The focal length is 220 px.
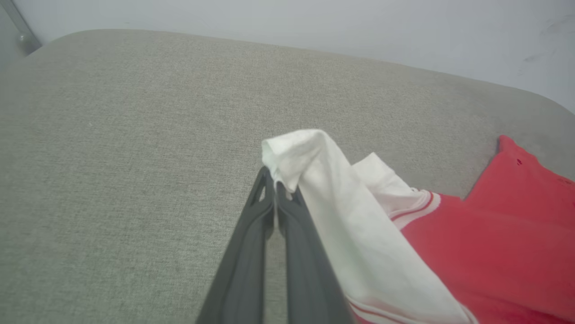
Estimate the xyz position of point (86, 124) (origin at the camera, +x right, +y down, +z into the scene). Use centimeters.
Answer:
(-20.9, -3.1, 22.4)

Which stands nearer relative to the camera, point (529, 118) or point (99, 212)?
point (99, 212)

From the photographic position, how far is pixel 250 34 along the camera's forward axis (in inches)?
22.27

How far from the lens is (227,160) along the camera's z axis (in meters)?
0.217

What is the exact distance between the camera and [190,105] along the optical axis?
0.848ft

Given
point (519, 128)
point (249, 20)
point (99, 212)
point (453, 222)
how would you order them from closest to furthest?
point (99, 212) < point (453, 222) < point (519, 128) < point (249, 20)

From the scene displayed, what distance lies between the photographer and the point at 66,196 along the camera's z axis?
175mm

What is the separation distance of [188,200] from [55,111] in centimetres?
19.7

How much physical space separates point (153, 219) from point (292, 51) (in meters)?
0.355

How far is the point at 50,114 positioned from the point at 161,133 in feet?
0.423

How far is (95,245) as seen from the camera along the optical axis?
157 mm

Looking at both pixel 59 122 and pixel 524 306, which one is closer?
pixel 524 306

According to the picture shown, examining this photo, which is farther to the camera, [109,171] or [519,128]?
[519,128]

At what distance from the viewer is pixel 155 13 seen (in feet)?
1.738

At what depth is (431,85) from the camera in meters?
0.384

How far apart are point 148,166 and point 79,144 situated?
76mm

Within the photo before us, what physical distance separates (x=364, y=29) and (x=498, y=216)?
1.684 ft

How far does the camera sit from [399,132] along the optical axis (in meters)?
0.279

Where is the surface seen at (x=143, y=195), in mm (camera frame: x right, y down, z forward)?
(-122, 36, 185)

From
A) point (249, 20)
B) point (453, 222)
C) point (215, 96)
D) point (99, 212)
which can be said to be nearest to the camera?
point (99, 212)

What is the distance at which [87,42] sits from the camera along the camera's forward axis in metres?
0.343

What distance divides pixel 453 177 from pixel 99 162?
1.197 feet

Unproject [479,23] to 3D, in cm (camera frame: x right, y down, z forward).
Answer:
(49.8, -33.7, 54.3)
